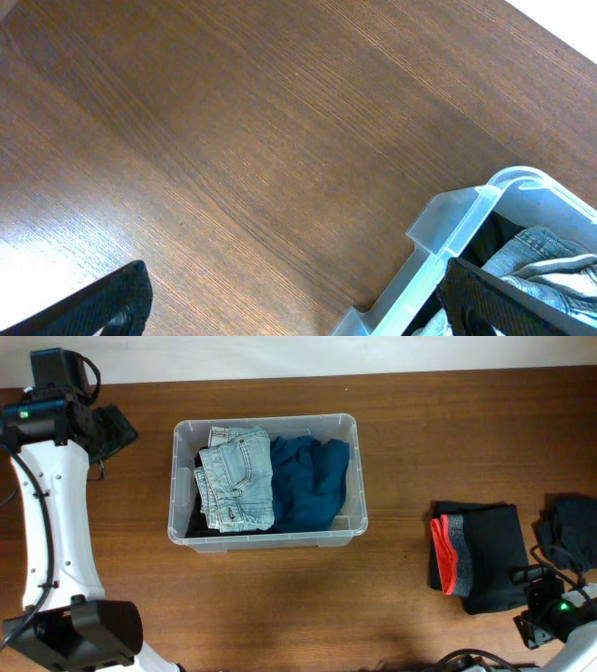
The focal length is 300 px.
**From the wrist camera, does the jeans located at <551, 256> show up left or right of the gripper?**
right

**After a 40 cm push forward along its pointing axis, is the end effector still shy of the jeans located at <551, 256>? Write 1 for yes and 0 for no.**
0

